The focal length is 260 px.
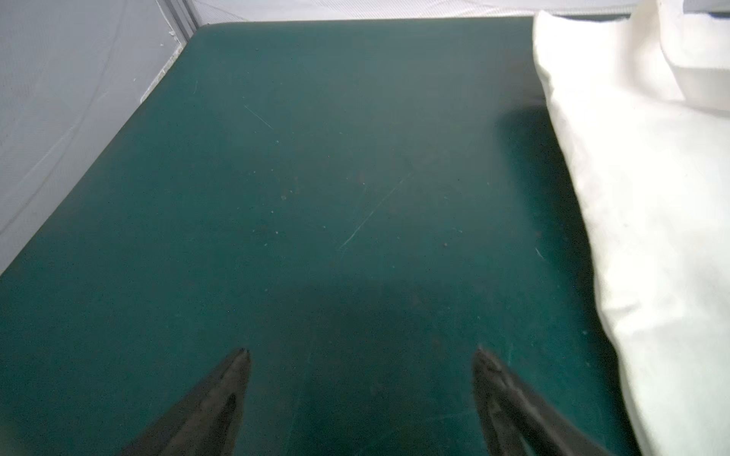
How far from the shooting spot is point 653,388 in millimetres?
113

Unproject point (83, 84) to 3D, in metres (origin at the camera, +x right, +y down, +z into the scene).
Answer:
(-0.285, -0.131, 0.259)

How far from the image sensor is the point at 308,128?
0.767 ft

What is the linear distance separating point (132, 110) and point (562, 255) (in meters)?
0.45

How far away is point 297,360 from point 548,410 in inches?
4.53

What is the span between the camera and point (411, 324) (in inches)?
5.68

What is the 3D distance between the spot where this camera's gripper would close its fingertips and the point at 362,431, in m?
0.05

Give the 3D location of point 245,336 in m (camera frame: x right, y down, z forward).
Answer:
(-0.068, 0.062, 0.148)

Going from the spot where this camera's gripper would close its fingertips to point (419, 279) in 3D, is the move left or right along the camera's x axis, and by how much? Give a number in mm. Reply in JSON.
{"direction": "right", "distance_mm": 35}

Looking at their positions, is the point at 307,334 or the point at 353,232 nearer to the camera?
the point at 307,334

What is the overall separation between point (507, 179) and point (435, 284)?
0.10 metres

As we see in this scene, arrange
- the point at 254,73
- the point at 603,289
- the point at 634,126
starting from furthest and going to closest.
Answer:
the point at 254,73 → the point at 634,126 → the point at 603,289

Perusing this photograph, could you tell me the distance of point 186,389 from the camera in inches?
5.40

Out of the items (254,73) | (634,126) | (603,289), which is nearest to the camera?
(603,289)

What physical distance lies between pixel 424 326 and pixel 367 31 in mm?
330

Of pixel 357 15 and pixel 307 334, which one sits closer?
pixel 307 334

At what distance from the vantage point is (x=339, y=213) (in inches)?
7.28

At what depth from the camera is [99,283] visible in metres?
0.17

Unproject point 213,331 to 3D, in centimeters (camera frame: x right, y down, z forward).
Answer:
(-8.9, 6.1, 15.1)

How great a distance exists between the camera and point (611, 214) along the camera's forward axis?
143 mm

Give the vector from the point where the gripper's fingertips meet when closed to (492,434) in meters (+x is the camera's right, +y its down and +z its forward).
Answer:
(0.042, 0.015, -0.012)

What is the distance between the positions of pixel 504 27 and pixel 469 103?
149 millimetres

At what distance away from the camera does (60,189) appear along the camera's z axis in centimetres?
23.7

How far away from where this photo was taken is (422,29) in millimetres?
311

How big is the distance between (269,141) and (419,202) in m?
0.14

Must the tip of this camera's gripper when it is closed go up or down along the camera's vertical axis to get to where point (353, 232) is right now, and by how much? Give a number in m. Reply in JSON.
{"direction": "up", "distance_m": 0.044}

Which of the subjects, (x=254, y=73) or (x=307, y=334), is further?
(x=254, y=73)
